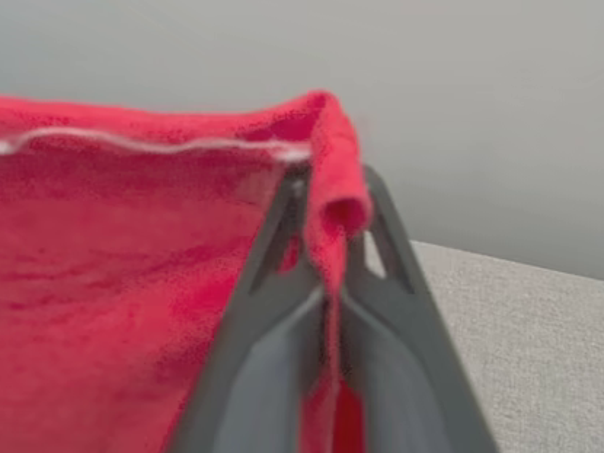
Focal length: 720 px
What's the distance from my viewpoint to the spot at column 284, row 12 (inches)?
23.2 inches
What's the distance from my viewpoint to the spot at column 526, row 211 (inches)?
26.5 inches
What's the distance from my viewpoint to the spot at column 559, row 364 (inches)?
17.6 inches
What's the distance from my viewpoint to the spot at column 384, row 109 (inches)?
24.9 inches
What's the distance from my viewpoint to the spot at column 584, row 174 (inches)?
24.4 inches
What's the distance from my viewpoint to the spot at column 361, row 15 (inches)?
22.4 inches
